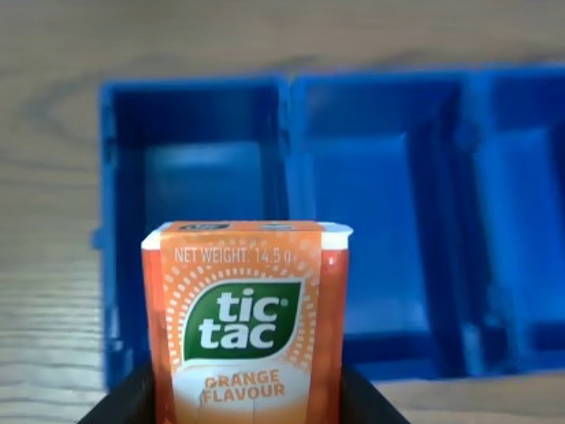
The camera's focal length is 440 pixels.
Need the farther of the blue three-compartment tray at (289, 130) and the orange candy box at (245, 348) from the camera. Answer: The blue three-compartment tray.
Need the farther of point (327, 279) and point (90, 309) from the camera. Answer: Point (90, 309).
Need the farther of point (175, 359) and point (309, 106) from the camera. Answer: Point (309, 106).
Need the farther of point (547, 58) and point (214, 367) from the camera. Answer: Point (547, 58).
